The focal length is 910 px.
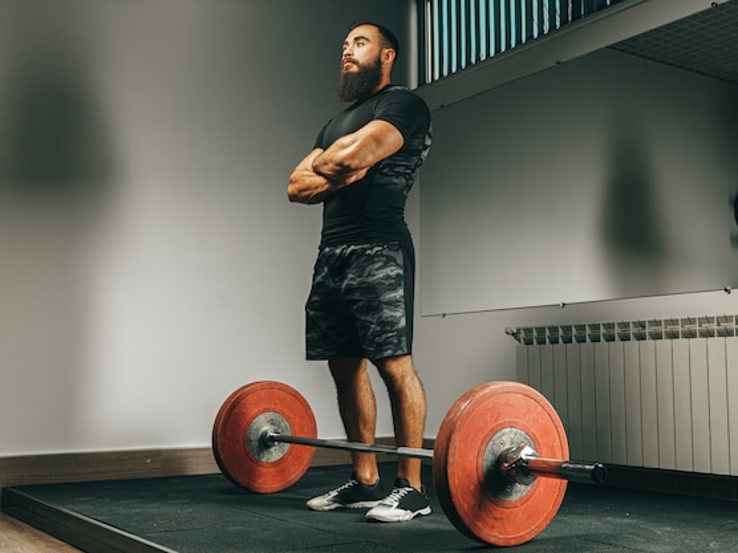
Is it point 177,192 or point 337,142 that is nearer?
point 337,142

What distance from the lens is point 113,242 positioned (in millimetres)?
3566

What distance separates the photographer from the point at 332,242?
255cm

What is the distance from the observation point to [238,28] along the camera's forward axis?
12.9ft

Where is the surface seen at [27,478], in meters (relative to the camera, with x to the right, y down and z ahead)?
(-1.23, 0.73, 3.31)

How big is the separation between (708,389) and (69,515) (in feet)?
6.34

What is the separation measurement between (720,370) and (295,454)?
4.48 ft

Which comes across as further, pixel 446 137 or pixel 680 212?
pixel 446 137

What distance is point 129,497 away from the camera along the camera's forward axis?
292 cm

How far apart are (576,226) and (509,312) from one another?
19.1 inches

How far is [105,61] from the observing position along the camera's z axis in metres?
3.61

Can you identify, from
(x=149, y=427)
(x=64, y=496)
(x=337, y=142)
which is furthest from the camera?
(x=149, y=427)

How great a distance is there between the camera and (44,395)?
3.38 meters

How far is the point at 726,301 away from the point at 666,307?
0.74 ft

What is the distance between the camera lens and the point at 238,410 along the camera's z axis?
291cm

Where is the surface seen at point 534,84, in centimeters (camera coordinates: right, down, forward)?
(65, -76, 357)

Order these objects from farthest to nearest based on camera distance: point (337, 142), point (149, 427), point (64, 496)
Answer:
point (149, 427) → point (64, 496) → point (337, 142)

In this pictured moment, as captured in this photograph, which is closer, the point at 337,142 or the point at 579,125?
the point at 337,142

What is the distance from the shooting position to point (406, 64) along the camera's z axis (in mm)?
4330

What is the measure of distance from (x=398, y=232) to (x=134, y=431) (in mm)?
1604

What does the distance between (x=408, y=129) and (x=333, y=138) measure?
26 centimetres

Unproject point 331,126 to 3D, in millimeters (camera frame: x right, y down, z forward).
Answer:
(-110, -435, 2646)

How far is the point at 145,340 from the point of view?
3597mm
